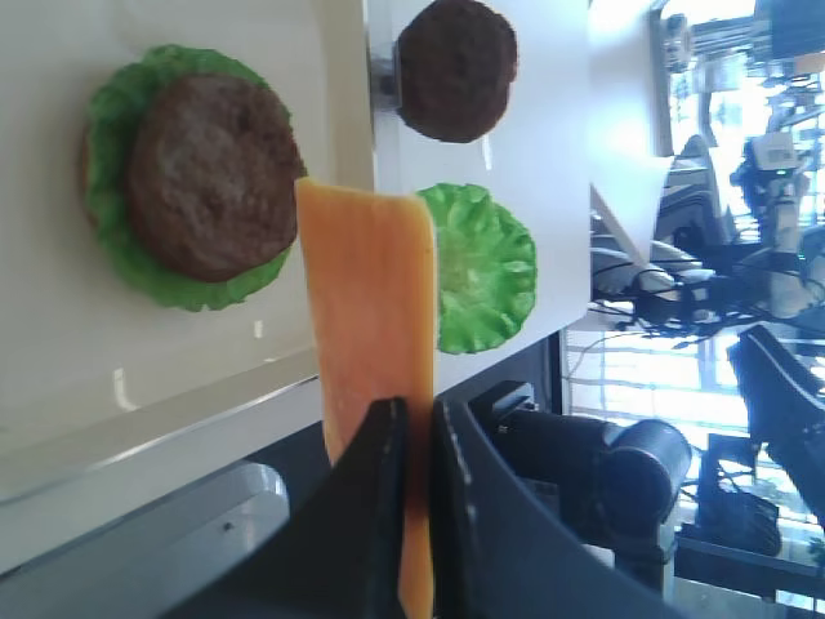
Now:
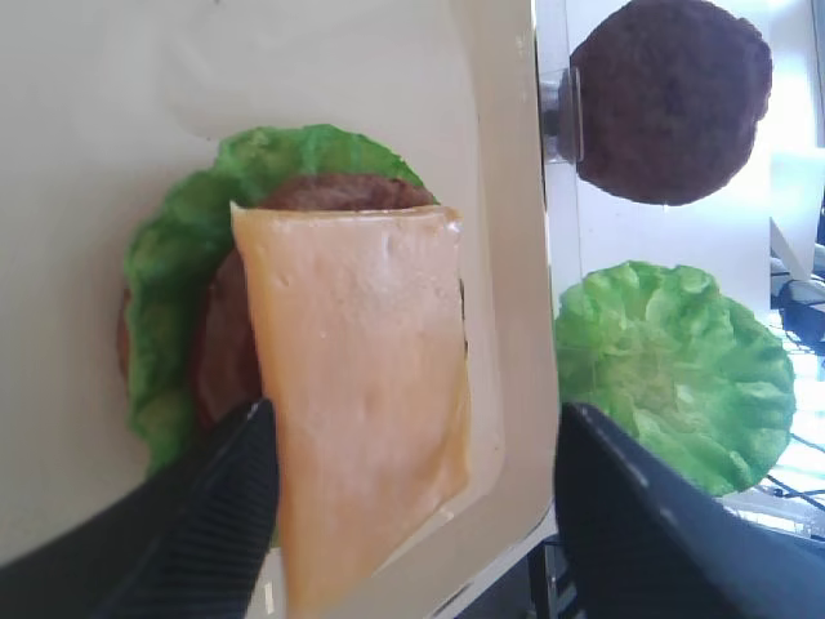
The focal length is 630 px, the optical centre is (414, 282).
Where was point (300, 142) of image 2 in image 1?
[196, 56]
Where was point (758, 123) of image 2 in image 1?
[510, 83]
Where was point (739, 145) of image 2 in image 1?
[498, 96]
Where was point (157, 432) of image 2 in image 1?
[105, 210]
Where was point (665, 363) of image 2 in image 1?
[460, 254]
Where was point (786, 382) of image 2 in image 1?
[531, 258]
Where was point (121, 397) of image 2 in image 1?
[78, 202]
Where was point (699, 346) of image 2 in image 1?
[480, 240]
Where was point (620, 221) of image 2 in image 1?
[448, 168]
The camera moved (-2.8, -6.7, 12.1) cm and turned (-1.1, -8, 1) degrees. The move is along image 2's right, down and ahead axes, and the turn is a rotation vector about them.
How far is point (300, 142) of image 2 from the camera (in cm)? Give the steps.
Same point in image 1: (196, 56)
Lens distortion: small
Without the rotation = (196, 56) rotated by (1.1, 8, -1) degrees = (286, 54)
Shift in y = 54 - 142 = -88 px
Pixels from centre = 54 - 282 = -228 px
Depth = (focal length * move down - pixels from centre * move ahead) / shift = (630 * (-6.7) - (-228) * 12.1) / (-88) = (-4221 - (-2758.8)) / (-88) = -1462.2 / (-88) = 16.6 cm
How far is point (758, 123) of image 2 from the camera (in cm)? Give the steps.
Same point in image 1: (510, 83)
Lens distortion: small
Without the rotation = (510, 83) rotated by (1.1, 8, -1) degrees = (600, 61)
Shift in x = 600 - 758 = -158 px
Pixels from centre = 600 - 414 = 186 px
Depth = (focal length * move right - pixels from centre * move ahead) / shift = (630 * (-2.8) - 186 * 12.1) / (-158) = (-1764 - 2250.6) / (-158) = -4014.6 / (-158) = 25.4 cm
